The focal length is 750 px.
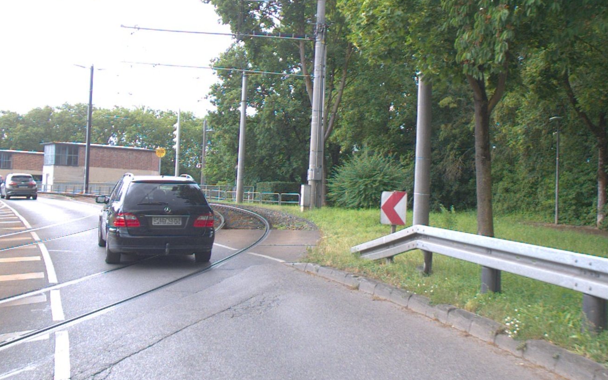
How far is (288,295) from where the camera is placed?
31.2 ft

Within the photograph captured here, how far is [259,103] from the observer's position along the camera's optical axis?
191 feet

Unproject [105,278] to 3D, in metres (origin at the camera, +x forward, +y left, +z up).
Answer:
(11.04, 2.92, -1.23)

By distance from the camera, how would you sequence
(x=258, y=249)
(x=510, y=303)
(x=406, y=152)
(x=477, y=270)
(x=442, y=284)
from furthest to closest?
1. (x=406, y=152)
2. (x=258, y=249)
3. (x=477, y=270)
4. (x=442, y=284)
5. (x=510, y=303)

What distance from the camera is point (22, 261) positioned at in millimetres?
12619

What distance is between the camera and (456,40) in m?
11.5

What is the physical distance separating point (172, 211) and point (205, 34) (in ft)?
69.4

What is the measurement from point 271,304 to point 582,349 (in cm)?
403

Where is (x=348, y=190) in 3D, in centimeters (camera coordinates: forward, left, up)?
(3135, -185, 0)

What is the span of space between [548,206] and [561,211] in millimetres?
723

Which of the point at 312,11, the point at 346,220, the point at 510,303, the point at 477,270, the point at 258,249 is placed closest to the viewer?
the point at 510,303

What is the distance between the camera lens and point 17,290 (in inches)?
379

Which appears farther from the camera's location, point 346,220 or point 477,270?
point 346,220

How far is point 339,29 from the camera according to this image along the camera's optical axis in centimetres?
3781

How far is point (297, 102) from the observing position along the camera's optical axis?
47.8m

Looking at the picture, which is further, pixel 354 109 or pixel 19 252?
pixel 354 109

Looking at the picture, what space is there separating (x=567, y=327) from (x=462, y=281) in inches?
95.9

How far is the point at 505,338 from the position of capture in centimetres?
666

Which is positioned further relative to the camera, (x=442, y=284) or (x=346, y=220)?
(x=346, y=220)

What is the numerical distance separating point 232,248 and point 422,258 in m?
4.86

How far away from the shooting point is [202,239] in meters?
11.8

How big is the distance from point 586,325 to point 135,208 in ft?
24.2

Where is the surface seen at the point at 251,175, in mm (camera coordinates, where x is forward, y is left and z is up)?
(52352, 3690, 990)
